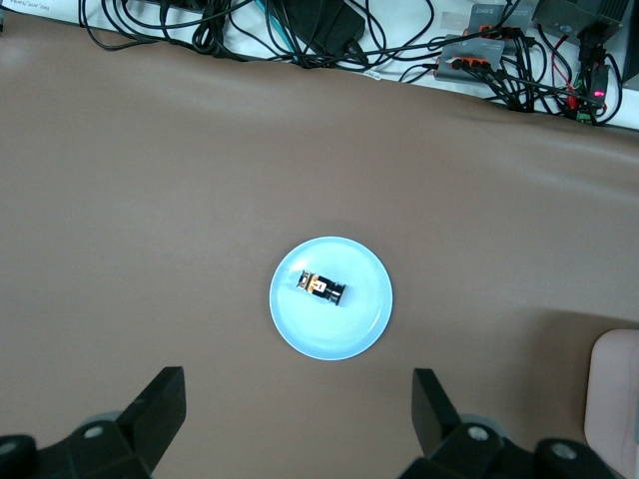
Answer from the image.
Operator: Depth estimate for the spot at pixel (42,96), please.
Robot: roughly 0.638 metres
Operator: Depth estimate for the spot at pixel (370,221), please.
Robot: roughly 0.613 metres
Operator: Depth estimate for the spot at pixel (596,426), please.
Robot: roughly 0.543 metres
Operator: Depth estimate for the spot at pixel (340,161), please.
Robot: roughly 0.622 metres
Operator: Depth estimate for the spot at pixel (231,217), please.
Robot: roughly 0.615 metres
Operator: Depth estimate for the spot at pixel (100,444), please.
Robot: roughly 0.100 metres
